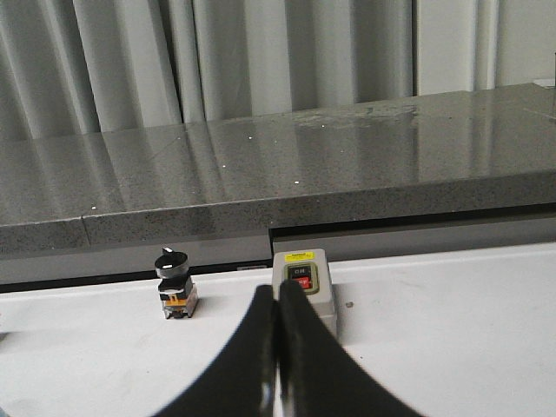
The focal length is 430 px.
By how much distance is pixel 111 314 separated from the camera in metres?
0.490

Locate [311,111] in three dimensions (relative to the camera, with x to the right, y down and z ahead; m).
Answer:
(0.089, -0.213, 1.051)

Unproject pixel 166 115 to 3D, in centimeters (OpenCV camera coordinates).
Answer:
(-27.9, -21.3, 109.9)

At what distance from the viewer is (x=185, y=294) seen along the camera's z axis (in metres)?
0.452

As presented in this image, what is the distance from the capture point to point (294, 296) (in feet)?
0.335

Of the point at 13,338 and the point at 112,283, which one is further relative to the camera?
the point at 112,283

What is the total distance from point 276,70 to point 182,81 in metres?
0.236

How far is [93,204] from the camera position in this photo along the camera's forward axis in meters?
0.562

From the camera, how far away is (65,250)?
546 millimetres

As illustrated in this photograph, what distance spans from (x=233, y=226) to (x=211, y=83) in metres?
0.651

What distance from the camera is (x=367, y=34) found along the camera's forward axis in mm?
1044

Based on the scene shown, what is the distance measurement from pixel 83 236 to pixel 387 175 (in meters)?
0.380

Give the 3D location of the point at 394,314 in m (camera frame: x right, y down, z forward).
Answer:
(0.119, 0.115, 0.427)

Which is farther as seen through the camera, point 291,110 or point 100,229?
point 291,110

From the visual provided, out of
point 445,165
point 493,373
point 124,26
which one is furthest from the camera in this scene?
point 124,26

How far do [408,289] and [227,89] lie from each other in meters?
0.786

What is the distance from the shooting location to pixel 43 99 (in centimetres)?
111.7

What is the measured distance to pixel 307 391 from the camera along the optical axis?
67mm

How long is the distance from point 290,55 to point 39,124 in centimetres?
67.8

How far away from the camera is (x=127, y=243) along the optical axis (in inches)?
21.19

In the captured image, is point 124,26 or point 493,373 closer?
point 493,373

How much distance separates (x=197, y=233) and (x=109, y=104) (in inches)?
28.87

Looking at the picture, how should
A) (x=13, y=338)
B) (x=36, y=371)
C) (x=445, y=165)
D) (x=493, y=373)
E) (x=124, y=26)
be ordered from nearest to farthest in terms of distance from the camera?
1. (x=493, y=373)
2. (x=36, y=371)
3. (x=13, y=338)
4. (x=445, y=165)
5. (x=124, y=26)
